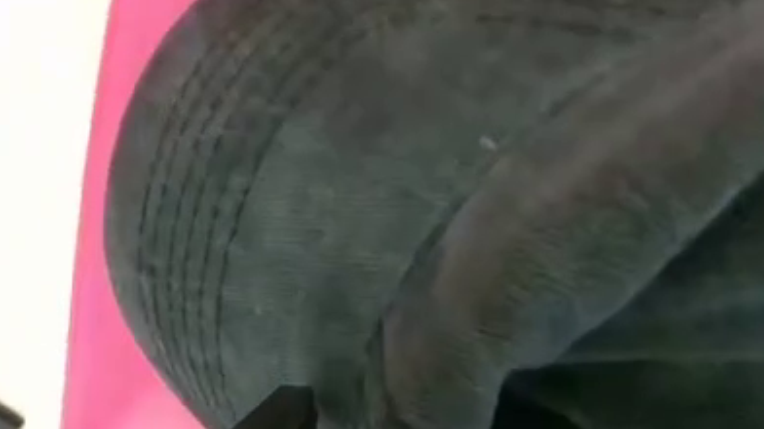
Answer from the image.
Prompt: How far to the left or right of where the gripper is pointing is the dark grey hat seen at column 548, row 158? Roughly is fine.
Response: right by 2 cm

